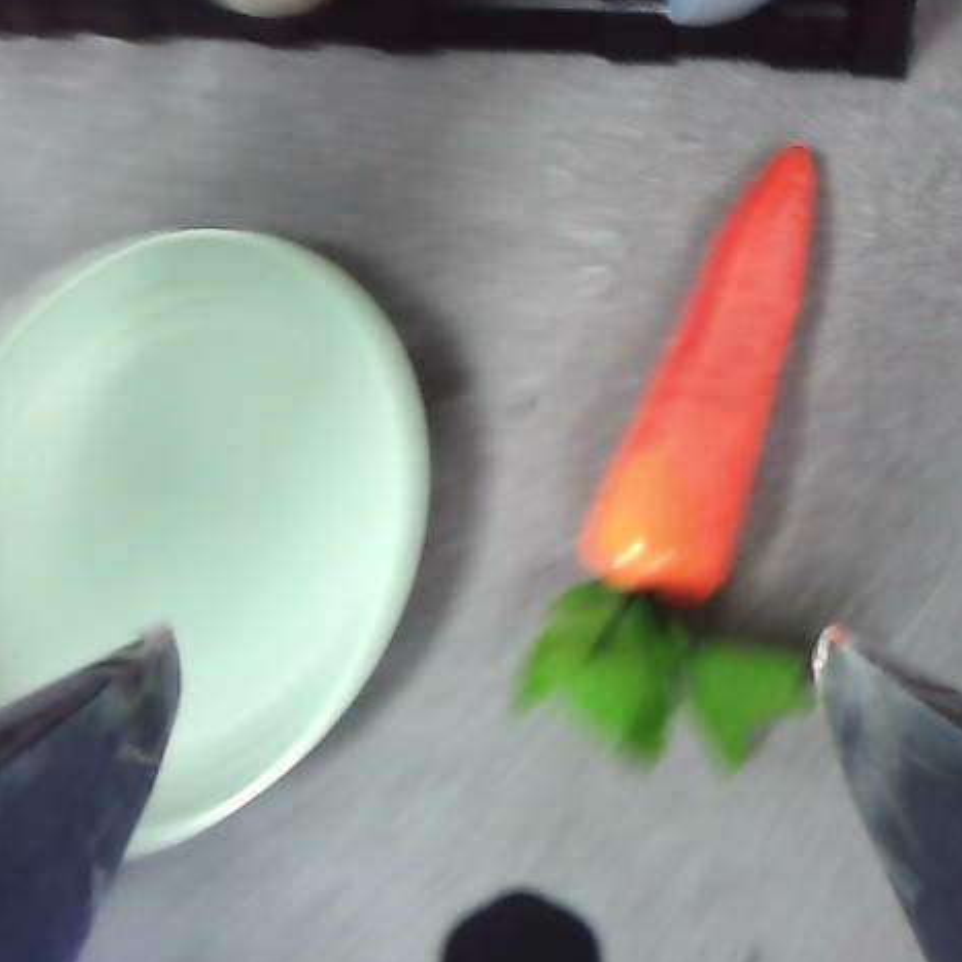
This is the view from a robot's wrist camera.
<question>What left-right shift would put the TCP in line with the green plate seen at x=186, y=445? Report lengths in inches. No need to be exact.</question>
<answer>left: 4 inches</answer>
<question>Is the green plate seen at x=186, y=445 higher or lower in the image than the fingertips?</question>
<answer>higher</answer>
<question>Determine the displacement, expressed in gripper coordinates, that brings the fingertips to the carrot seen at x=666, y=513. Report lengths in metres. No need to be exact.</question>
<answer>right: 0.04 metres, down: 0.02 metres and forward: 0.10 metres</answer>
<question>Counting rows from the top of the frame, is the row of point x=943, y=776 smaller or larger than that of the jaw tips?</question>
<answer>larger</answer>
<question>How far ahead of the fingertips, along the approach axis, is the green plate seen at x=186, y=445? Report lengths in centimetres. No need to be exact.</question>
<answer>about 20 centimetres</answer>
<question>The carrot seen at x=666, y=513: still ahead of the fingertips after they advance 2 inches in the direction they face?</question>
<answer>yes</answer>
